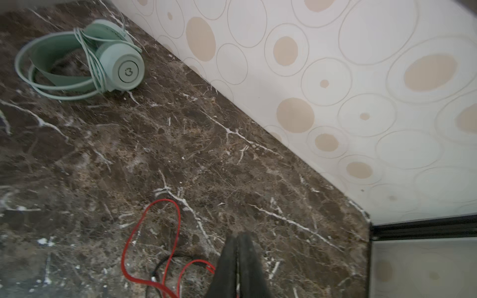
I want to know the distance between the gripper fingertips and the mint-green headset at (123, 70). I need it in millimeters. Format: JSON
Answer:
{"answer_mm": 445}
